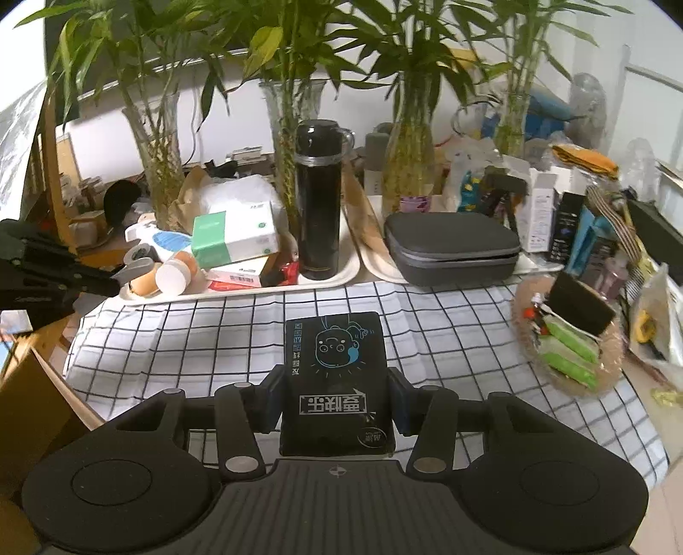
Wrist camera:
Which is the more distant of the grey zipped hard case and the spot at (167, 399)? the grey zipped hard case
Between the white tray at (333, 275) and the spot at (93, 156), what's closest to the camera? the white tray at (333, 275)
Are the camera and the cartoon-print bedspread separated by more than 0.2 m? I can't see the cartoon-print bedspread here.
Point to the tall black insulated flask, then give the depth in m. (317, 200), 0.426 m
